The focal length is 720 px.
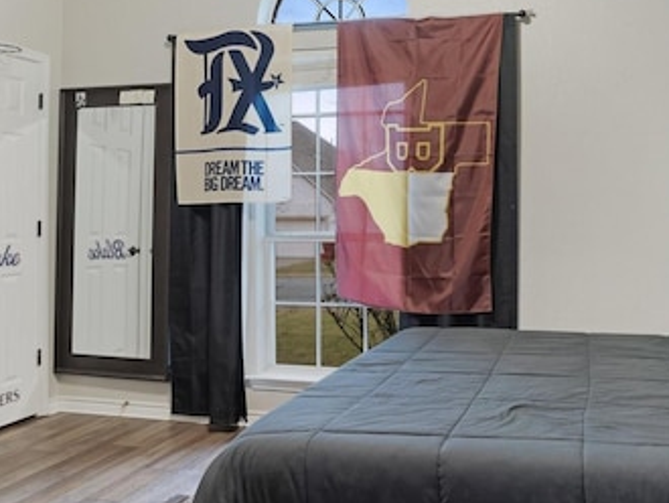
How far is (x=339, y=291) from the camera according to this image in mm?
3854

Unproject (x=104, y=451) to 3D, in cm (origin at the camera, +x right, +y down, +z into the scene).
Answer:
(-112, 99, 382)

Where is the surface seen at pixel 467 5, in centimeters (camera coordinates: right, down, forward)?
(69, -127, 360)

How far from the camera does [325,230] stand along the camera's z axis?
4146 mm

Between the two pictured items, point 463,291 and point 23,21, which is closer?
point 463,291

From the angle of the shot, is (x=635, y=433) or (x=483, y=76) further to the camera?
(x=483, y=76)

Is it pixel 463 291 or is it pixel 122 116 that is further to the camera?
pixel 122 116

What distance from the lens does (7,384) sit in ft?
14.1

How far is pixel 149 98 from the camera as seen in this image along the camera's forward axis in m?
4.31

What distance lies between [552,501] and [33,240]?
378cm

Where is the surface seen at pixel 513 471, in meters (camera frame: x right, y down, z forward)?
(0.35, 0.42, 1.35)

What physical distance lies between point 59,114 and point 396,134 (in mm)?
2124

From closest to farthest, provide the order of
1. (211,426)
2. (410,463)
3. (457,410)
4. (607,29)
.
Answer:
(410,463)
(457,410)
(607,29)
(211,426)

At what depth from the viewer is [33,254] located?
4.41 metres

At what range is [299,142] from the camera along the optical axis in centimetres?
418

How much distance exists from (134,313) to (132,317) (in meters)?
0.03

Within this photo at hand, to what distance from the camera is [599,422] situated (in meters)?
1.53

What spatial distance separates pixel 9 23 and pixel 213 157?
1350 millimetres

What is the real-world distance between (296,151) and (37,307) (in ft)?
5.73

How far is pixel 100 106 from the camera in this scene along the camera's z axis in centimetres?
443

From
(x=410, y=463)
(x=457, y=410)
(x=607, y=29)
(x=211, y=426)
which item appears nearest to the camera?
(x=410, y=463)

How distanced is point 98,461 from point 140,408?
738 mm

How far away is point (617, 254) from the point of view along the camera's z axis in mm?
3366
